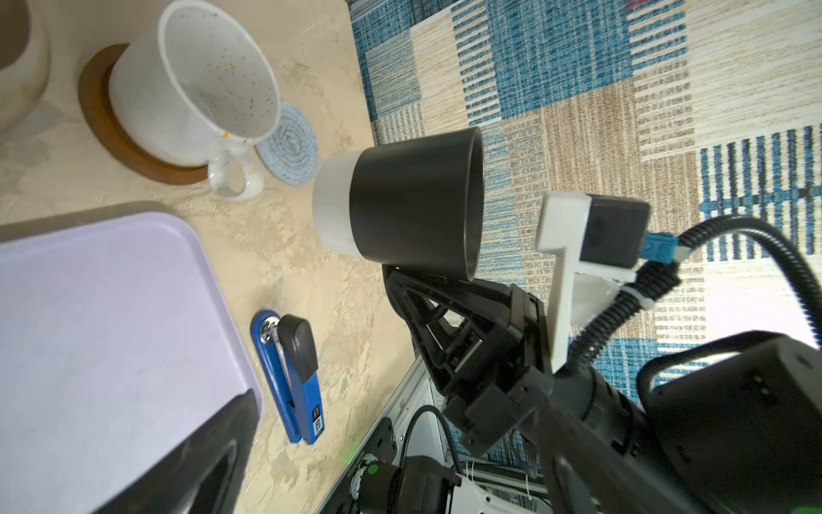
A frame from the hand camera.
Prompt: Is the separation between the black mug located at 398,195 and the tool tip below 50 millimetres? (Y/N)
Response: N

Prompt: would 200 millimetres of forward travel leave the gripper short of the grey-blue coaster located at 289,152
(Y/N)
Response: Y

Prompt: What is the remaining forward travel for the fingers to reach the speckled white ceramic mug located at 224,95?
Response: 240 millimetres

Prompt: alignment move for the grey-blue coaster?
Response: 134 millimetres left; 23 millimetres up

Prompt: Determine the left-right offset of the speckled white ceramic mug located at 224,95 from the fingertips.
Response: 155 millimetres left

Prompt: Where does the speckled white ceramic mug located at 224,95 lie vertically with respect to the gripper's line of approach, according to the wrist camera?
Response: 87 millimetres up

